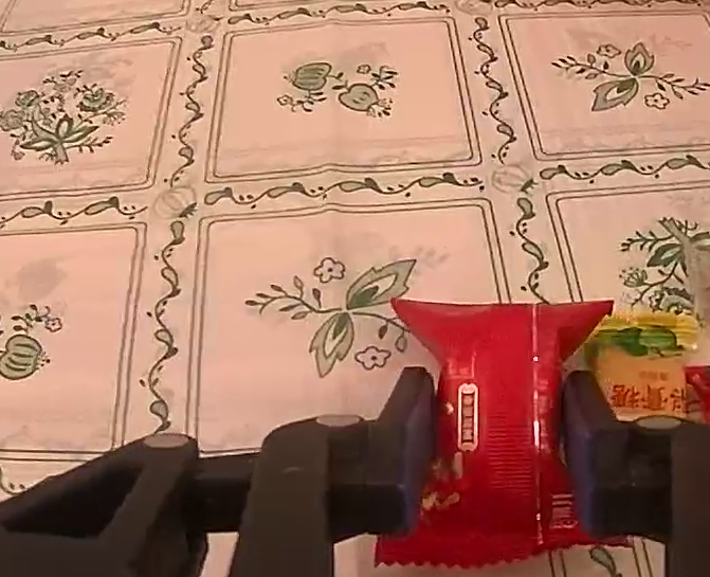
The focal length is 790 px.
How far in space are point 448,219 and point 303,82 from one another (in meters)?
0.076

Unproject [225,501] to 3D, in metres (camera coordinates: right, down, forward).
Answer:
(-0.017, 0.027, 0.097)

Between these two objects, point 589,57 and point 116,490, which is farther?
point 589,57

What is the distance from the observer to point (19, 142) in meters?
0.255

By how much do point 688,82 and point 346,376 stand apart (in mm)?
159

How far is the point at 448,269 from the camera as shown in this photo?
215 millimetres

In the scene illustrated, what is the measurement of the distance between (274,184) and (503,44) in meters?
0.099

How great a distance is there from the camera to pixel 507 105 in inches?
9.82

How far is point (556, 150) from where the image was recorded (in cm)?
23.7

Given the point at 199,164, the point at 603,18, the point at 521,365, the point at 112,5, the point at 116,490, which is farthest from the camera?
the point at 112,5

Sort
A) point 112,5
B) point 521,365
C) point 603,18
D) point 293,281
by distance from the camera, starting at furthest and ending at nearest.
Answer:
point 112,5
point 603,18
point 293,281
point 521,365

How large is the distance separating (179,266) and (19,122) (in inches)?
3.75

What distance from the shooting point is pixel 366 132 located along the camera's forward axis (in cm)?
24.6

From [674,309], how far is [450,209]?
0.230 feet

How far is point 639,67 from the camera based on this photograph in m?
0.257

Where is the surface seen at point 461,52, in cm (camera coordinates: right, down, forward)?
(3.6, -8.2, 26.5)

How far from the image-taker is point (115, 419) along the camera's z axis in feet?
0.643

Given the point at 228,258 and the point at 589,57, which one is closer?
the point at 228,258

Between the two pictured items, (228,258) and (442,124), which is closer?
(228,258)

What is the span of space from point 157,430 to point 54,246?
71 mm

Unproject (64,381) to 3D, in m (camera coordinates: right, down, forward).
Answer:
(-0.079, 0.026, 0.203)

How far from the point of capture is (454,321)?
16.2cm

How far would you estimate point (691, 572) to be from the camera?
0.066m
